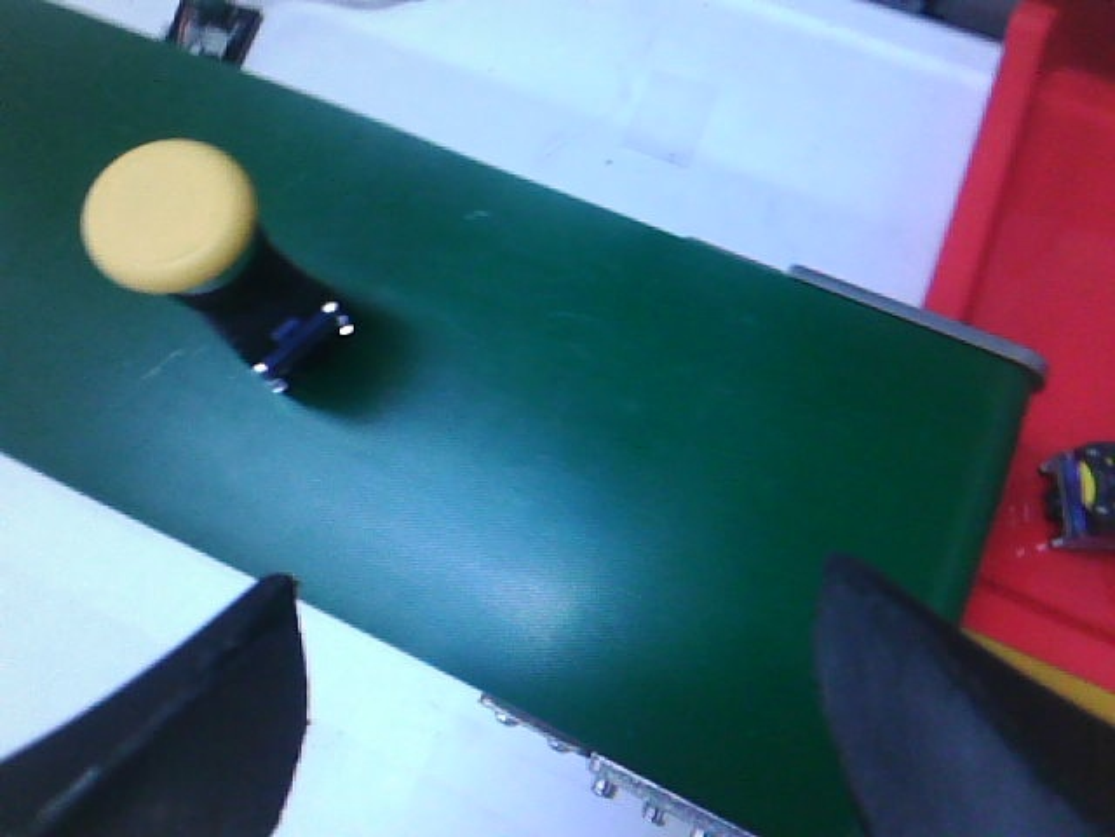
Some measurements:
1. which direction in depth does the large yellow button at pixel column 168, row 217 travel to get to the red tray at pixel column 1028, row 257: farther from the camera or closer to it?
farther
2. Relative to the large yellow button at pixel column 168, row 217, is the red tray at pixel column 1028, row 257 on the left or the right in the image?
right
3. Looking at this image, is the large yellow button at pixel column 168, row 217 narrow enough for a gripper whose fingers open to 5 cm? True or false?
True.
